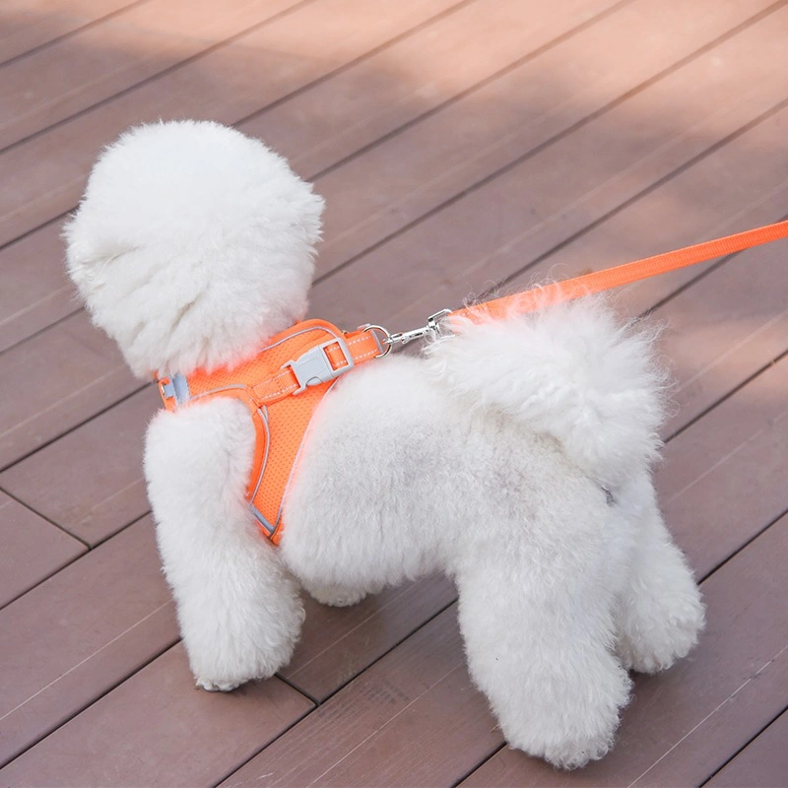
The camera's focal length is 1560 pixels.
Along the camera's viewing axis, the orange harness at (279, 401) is 971 millimeters out.
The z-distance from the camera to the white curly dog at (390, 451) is 938 millimeters.
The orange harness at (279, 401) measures 120 millimeters across.
